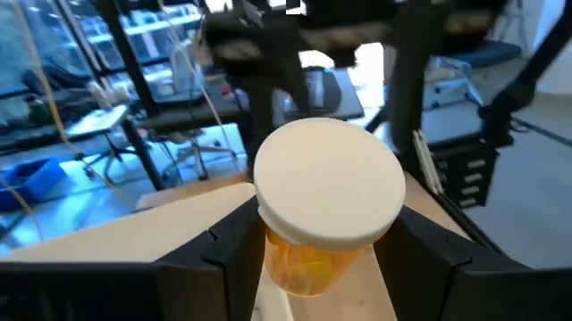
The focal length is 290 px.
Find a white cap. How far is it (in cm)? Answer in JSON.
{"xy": [331, 178], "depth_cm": 9.7}
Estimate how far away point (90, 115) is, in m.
1.91
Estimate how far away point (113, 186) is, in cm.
265.0
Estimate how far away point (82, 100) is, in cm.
194.1
